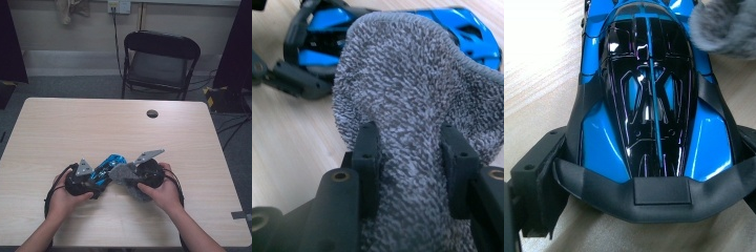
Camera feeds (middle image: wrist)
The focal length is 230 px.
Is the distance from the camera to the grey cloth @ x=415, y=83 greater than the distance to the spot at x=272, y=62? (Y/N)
N
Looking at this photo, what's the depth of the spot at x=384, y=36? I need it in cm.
9.5
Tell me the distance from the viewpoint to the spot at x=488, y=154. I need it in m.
0.096
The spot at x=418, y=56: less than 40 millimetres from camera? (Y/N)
N
